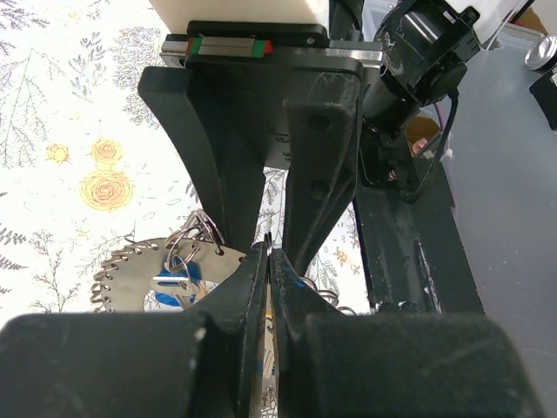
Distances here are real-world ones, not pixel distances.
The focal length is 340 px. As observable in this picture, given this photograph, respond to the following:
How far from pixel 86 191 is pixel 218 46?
0.225m

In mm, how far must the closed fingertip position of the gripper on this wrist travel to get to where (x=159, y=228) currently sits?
168

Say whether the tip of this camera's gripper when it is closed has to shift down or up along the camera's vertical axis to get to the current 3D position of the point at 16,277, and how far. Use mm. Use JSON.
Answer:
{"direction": "down", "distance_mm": 29}

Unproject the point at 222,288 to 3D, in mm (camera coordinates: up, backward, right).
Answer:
(-21, -95, -14)

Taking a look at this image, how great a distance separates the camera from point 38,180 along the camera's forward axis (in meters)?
0.280

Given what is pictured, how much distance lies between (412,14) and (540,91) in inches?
15.46

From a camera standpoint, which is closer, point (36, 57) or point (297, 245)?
point (297, 245)

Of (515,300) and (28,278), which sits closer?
(28,278)

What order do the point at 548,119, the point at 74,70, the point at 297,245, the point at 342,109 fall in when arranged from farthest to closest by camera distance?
the point at 548,119 → the point at 74,70 → the point at 297,245 → the point at 342,109

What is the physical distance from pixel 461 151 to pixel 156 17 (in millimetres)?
420

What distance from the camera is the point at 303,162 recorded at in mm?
127

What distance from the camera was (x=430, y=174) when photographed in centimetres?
33.4

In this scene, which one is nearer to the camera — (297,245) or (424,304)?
(297,245)

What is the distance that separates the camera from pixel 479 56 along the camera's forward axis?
57.6 cm

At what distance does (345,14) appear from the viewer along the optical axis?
0.146 metres

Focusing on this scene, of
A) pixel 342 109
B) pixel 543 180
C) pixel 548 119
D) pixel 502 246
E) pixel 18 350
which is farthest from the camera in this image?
pixel 548 119

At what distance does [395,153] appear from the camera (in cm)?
39.7

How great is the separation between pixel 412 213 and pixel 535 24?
261.6 centimetres

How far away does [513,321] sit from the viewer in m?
0.337

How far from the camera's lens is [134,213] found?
0.289 metres

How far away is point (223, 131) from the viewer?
145 mm

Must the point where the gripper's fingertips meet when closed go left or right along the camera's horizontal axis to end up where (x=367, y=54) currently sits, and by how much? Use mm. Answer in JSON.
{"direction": "right", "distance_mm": 32}

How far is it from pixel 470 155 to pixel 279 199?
283 millimetres

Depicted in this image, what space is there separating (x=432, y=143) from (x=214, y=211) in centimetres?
36.7

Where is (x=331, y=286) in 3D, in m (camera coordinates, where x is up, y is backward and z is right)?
(-0.066, -0.304, 0.053)

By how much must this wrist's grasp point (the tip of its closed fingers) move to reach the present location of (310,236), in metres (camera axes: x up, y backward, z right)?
(0.007, -0.003, 0.019)

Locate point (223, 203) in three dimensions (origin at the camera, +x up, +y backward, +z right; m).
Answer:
(0.004, -0.156, -0.022)
